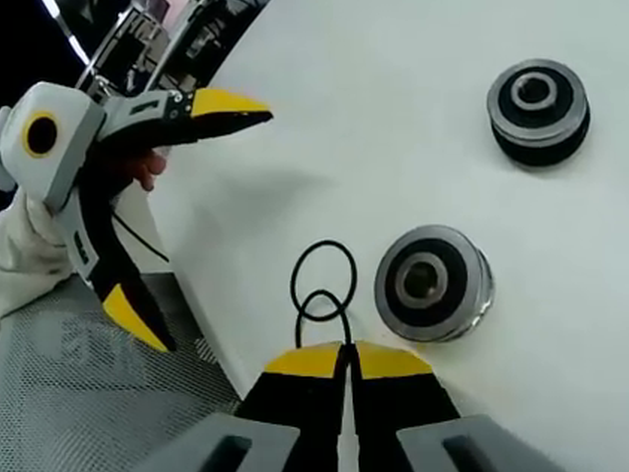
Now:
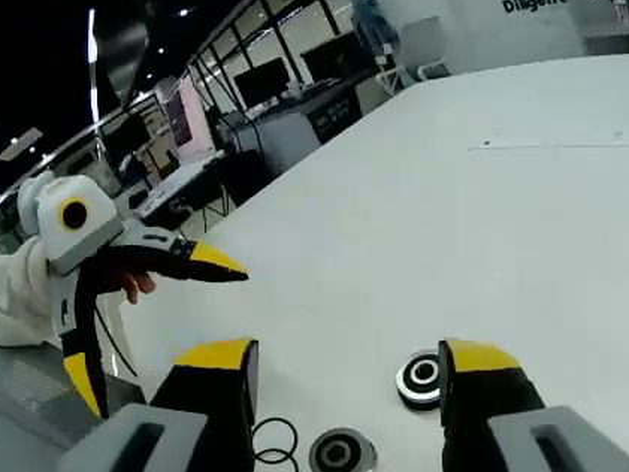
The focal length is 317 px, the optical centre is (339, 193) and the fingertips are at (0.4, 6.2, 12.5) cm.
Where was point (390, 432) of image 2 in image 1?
[503, 214]
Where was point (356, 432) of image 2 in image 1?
[445, 225]
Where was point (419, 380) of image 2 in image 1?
[526, 104]
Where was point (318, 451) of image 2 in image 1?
[390, 281]
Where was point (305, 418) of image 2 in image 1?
[361, 231]
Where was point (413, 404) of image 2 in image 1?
[526, 153]
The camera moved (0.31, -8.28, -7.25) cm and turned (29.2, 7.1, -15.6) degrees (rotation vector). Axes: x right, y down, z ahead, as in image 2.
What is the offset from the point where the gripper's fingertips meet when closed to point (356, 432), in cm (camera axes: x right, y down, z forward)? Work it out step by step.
Match in image 1: (445, 225)
Lens distortion: significant, but it mostly cancels in the depth
Without the rotation = (445, 225) rotated by (-29.2, -7.1, 15.6) degrees = (382, 438)
Disparity in x = 382 - 356 = 26 px
Pixels from centre = 382 - 339 = 43 px
Depth = (focal length × move right - pixels from centre × move ahead) / disparity = (317 × 0.31 - 43 × (-7.25)) / 26 = (98.27 - (-311.75)) / 26 = 410.02 / 26 = 15.8 cm
Right of the camera ≈ 1.1 cm
Down from the camera ≈ 15.1 cm
Offset = (right, down, depth) - fingertips = (1.1, 15.1, 15.8) - (0.4, 6.2, 12.5) = (0.7, 8.9, 3.3) cm
Is that point where the fingertips would close? no
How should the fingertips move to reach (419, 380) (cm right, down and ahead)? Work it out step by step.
Match in image 1: (526, 104)
Lens distortion: too large to triangulate
Estimated depth ≈ 17.6 cm
Right of the camera ≈ 5.2 cm
Down from the camera ≈ 12.2 cm
Offset = (right, down, depth) - fingertips = (5.2, 12.2, 17.6) - (0.4, 6.2, 12.5) = (4.8, 6.0, 5.1) cm
Is that point where the fingertips would close? no
